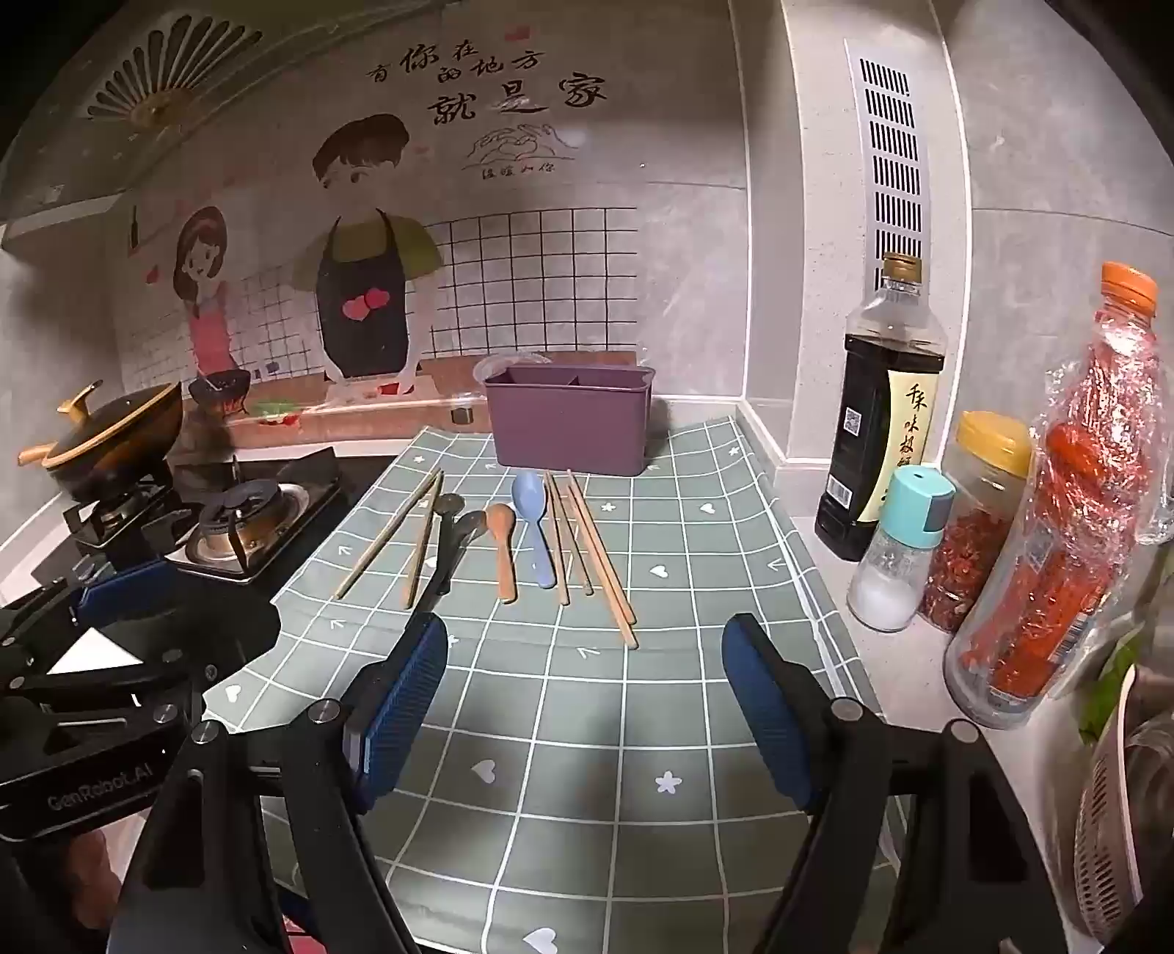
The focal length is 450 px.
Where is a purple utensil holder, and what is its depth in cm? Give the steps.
Location: (580, 419)
Endpoints: (490, 412), (647, 422)
Apparent size = √((647 - 490)² + (422 - 412)²) = 157 px
Actual size ≈ 18.1 cm
Distance from the camera = focal length × actual size / apparent size = 450 × 18.1 / 157 = 51.9 cm
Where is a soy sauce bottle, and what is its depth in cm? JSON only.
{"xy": [894, 339], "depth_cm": 27.1}
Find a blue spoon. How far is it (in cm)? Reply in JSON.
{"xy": [527, 492], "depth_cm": 44.7}
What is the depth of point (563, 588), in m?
0.342
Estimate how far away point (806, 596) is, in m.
0.310
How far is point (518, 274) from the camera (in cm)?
52.8
